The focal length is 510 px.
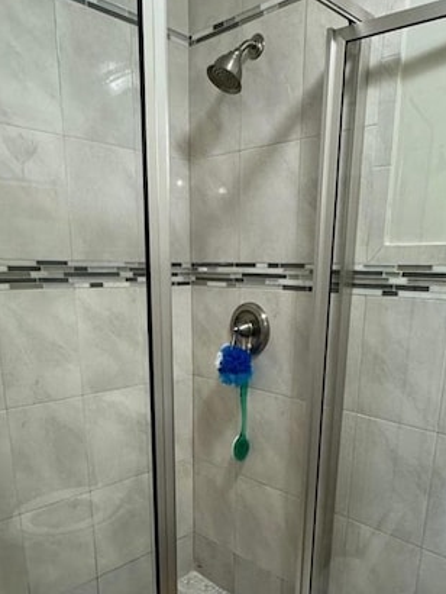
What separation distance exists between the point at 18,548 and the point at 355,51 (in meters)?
1.69

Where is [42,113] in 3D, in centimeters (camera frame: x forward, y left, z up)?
(152, 47, 46)

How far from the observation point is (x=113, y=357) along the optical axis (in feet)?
4.99

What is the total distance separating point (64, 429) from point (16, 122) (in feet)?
2.78

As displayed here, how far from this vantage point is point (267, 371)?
5.55 feet

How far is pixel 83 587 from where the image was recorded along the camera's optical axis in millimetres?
1531

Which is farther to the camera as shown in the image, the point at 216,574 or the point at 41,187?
the point at 216,574

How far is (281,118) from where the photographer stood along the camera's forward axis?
5.43 ft

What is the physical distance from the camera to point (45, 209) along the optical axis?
1.52 metres

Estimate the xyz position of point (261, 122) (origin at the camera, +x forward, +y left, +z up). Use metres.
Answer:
(1.70, -0.12, 0.50)

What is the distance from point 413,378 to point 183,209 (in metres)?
0.99

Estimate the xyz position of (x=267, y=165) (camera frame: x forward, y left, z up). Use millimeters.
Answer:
(1686, -141, 374)

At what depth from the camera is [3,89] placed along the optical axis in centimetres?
145

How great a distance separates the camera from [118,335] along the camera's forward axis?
1498 millimetres

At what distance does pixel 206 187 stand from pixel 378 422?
981 millimetres

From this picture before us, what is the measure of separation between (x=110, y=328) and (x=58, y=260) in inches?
9.3

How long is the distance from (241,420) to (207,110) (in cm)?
103

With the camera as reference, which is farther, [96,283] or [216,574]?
[216,574]

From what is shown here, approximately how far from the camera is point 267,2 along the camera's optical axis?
1664 mm

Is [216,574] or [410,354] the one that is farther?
[216,574]

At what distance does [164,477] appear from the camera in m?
1.09
